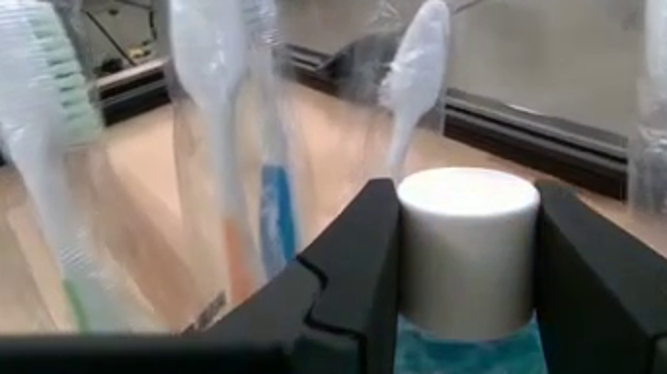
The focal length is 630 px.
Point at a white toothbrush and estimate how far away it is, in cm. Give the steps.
Pixel: (410, 94)
Endpoints: (387, 76), (437, 98)
Span in the image = sqrt((437 - 387)^2 + (98 - 76)^2) = 55 px
Physical span: about 1.4 cm
Depth = focal length * physical span / span in the image = 630 * 1.4 / 55 = 16.0 cm
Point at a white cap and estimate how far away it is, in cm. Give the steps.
Pixel: (470, 205)
Endpoints: (469, 168), (469, 339)
Span in the image = 339 - 168 = 171 px
Physical span: about 2.7 cm
Depth = focal length * physical span / span in the image = 630 * 2.7 / 171 = 9.9 cm
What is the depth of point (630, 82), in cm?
264.1
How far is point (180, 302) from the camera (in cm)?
33.3
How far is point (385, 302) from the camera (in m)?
0.075
